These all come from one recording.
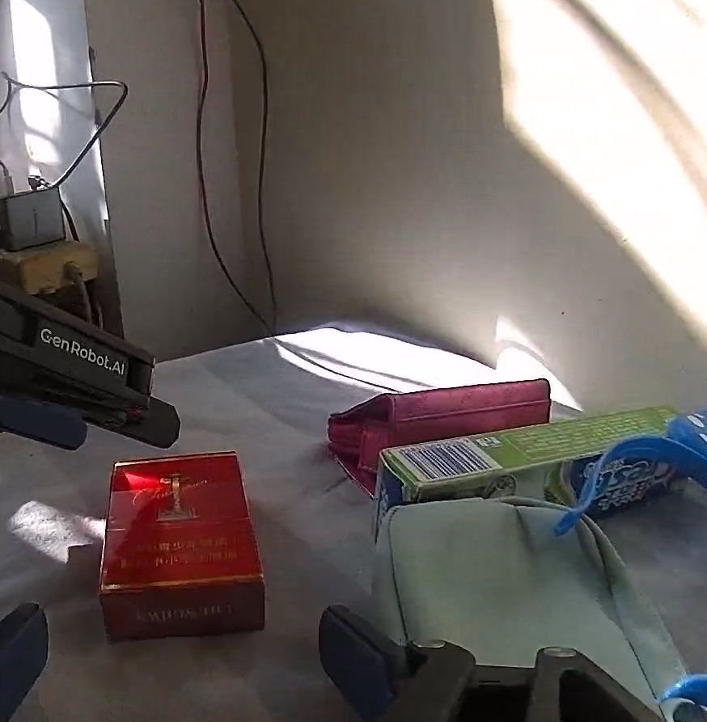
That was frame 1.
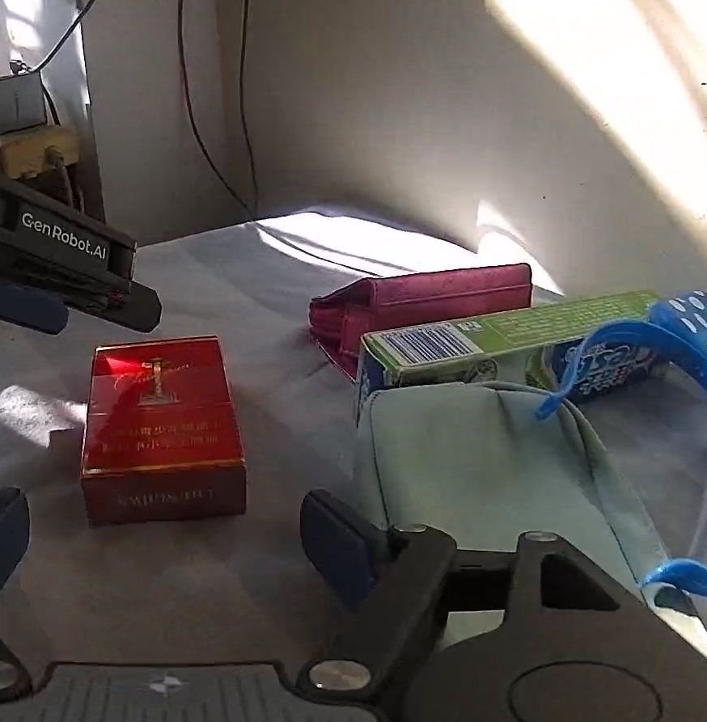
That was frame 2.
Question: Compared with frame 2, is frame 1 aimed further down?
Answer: no

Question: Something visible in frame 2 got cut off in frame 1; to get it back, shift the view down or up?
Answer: down

